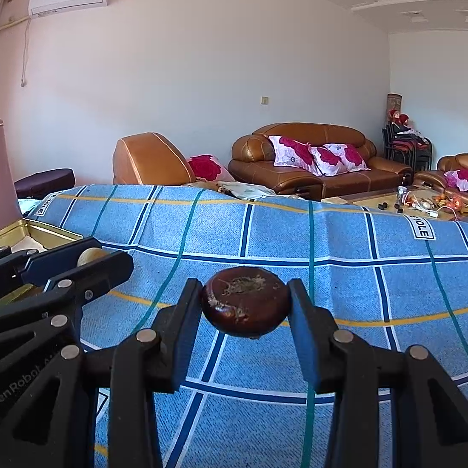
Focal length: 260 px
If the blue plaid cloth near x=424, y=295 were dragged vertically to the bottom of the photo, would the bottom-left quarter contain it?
No
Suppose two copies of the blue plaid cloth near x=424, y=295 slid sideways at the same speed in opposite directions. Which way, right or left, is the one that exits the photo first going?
Right
